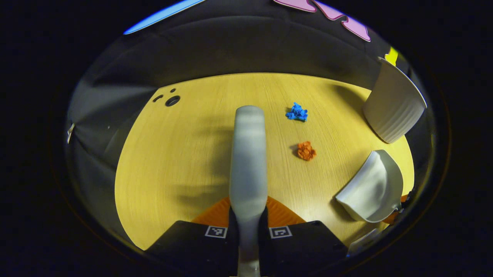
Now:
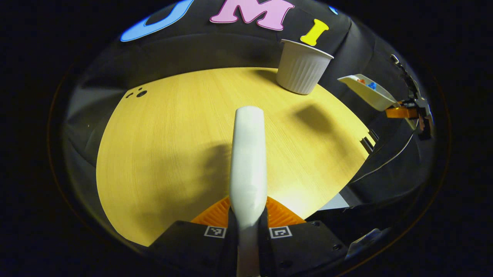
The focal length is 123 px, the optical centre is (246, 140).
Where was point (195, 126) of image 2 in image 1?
hidden
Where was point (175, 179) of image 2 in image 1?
hidden
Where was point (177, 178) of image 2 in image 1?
hidden
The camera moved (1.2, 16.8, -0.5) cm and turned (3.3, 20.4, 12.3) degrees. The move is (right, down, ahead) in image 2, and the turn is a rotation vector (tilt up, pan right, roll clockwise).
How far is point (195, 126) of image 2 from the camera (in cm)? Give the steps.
Match in image 1: hidden, so can't triangulate
Depth ≈ 27.6 cm
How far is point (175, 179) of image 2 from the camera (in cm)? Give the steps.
Match in image 1: hidden, so can't triangulate
Depth ≈ 19.4 cm
